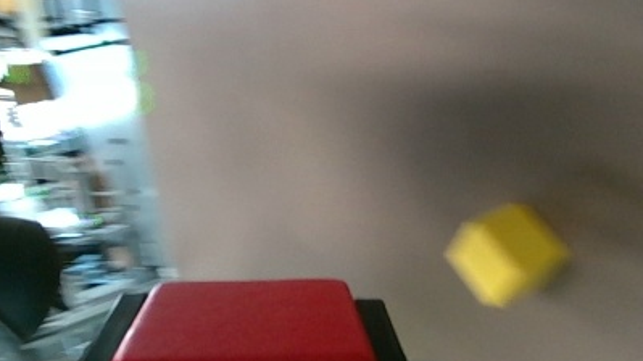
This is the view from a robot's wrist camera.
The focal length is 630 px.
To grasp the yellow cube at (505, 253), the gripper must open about 0.072 m.
